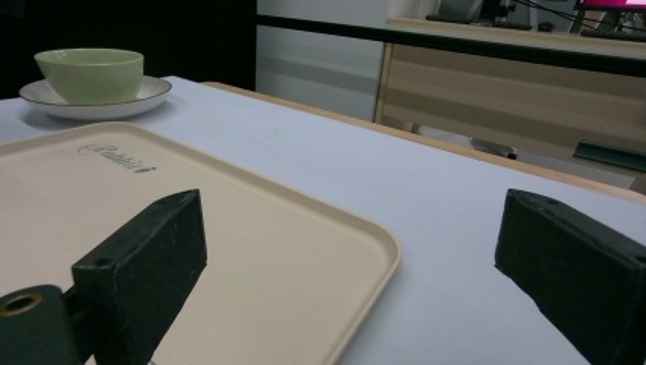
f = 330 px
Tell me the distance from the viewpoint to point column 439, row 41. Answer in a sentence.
Its depth is about 105.4 centimeters.
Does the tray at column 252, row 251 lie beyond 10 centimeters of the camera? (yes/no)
yes
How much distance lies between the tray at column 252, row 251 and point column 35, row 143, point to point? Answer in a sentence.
The distance is about 28.3 centimeters.
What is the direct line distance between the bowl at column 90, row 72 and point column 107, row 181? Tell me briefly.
Best guess: 20.3 centimeters.
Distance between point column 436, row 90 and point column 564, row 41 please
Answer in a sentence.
They're about 44.6 centimeters apart.
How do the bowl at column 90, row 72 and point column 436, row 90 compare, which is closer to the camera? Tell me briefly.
The bowl at column 90, row 72.
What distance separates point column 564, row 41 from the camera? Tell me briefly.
Around 104.1 centimeters.
